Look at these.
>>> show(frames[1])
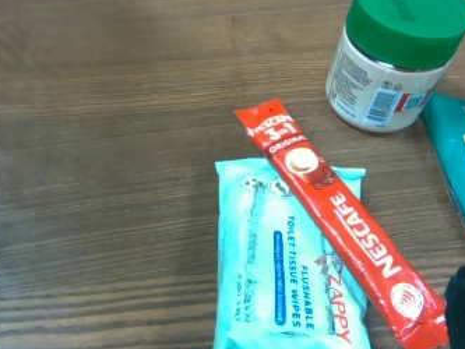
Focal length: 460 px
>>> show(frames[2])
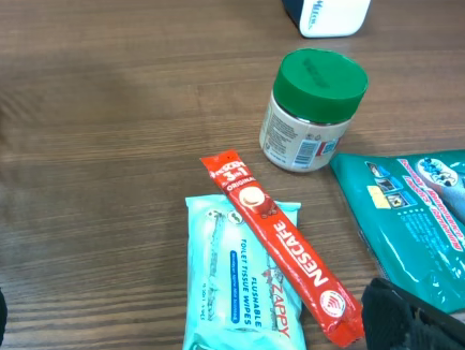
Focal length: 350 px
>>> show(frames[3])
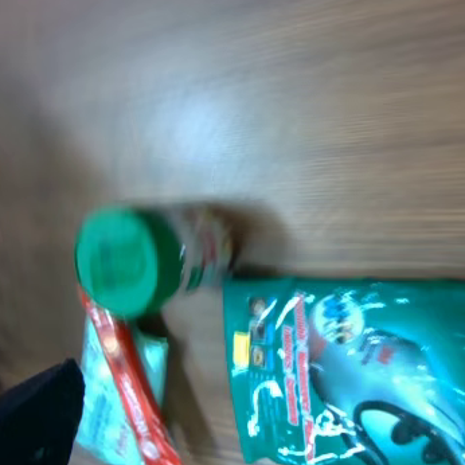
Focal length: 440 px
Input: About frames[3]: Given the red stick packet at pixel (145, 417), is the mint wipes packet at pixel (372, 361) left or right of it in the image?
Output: Right.
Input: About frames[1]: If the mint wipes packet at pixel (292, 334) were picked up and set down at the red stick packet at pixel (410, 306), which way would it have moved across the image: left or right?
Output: Right.
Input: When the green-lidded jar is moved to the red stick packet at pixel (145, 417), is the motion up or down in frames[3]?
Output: Down.
